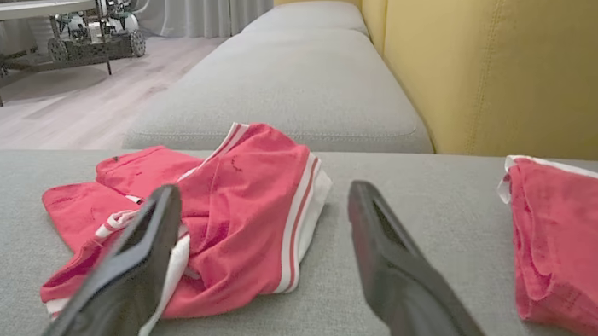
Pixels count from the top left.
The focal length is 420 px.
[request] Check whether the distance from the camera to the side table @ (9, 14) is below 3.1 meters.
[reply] yes
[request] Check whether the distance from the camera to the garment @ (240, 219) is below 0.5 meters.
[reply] yes
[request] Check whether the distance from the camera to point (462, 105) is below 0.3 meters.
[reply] no
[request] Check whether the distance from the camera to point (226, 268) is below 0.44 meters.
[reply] yes
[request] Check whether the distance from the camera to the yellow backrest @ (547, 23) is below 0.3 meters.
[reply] no
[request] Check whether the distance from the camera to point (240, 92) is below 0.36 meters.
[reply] no
